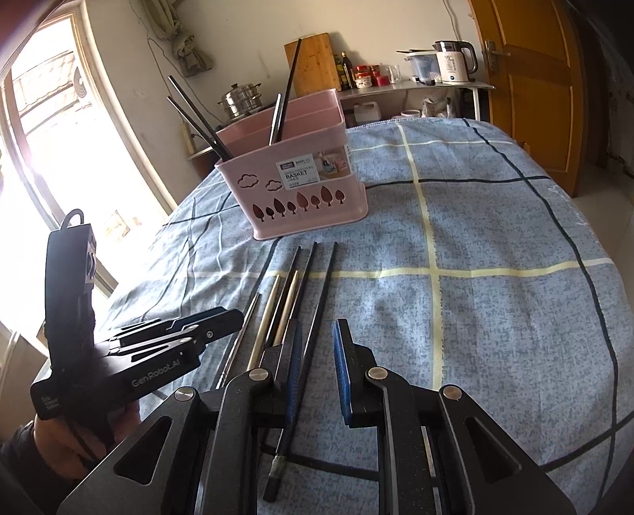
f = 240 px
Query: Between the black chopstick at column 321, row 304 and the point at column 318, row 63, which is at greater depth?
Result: point at column 318, row 63
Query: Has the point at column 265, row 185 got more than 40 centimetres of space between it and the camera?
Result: No.
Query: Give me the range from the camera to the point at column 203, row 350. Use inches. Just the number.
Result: 6.0
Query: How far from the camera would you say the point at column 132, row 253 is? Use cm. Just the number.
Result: 243.7
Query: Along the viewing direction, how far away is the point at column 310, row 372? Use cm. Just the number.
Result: 16.3
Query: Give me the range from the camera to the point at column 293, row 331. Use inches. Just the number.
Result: 4.2
